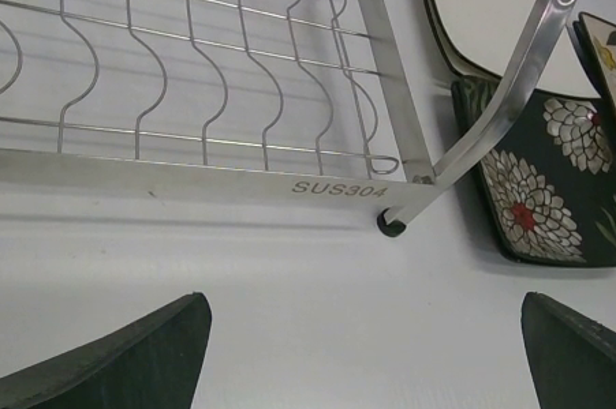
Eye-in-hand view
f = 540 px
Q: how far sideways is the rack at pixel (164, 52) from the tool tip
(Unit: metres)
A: left 0.150 m
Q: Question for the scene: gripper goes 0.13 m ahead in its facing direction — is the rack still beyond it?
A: yes
